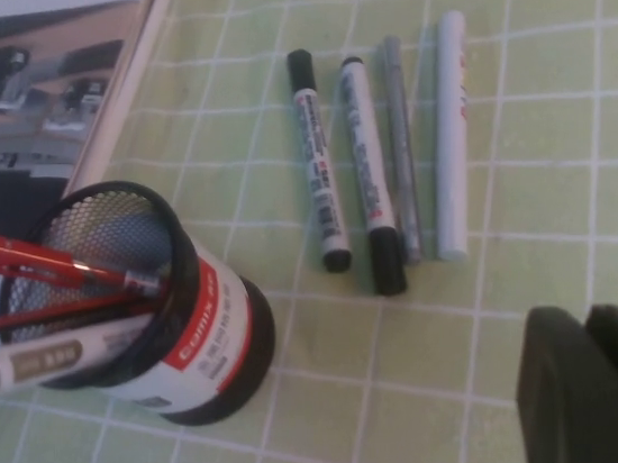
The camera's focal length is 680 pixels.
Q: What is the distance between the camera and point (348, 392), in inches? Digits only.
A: 12.7
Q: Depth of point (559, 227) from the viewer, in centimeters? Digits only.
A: 31.9
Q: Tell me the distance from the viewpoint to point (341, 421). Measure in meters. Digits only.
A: 0.318
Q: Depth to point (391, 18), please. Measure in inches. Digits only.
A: 16.4
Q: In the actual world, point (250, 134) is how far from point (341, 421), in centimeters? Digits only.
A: 18.8
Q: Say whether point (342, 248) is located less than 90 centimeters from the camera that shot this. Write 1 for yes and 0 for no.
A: 1
